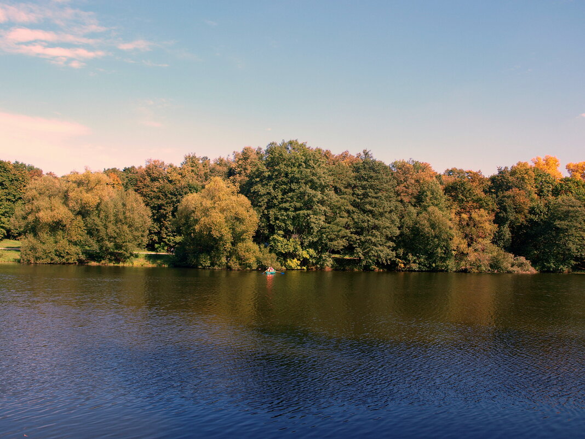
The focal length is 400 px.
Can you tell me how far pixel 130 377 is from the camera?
18.6 metres

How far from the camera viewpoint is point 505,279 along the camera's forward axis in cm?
5991

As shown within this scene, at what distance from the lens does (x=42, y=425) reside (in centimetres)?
1407

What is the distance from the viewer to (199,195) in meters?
70.4

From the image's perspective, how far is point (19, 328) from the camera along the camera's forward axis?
26.0 metres

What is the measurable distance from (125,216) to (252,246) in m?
22.8

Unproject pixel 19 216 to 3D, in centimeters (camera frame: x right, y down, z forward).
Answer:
(-4561, -55, 6769)

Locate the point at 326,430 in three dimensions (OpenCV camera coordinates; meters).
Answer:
(1.21, 7.43, 14.24)

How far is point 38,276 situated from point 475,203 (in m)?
70.9

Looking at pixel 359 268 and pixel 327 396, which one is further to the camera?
pixel 359 268

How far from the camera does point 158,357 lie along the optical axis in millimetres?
21359

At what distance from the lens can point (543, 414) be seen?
16.0m

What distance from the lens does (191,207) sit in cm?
6838

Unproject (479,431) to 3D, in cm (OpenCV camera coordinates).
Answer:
(670, 760, 1453)

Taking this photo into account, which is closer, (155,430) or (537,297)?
(155,430)

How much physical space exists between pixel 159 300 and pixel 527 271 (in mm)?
64348

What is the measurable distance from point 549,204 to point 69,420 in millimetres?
83735

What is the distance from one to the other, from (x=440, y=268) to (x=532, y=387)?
55663 millimetres

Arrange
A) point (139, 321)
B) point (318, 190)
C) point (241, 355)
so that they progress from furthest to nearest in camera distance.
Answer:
point (318, 190)
point (139, 321)
point (241, 355)

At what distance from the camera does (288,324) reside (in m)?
29.0

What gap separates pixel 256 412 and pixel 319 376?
4574 millimetres

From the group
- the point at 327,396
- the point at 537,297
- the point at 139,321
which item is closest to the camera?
the point at 327,396

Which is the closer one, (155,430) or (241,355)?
(155,430)
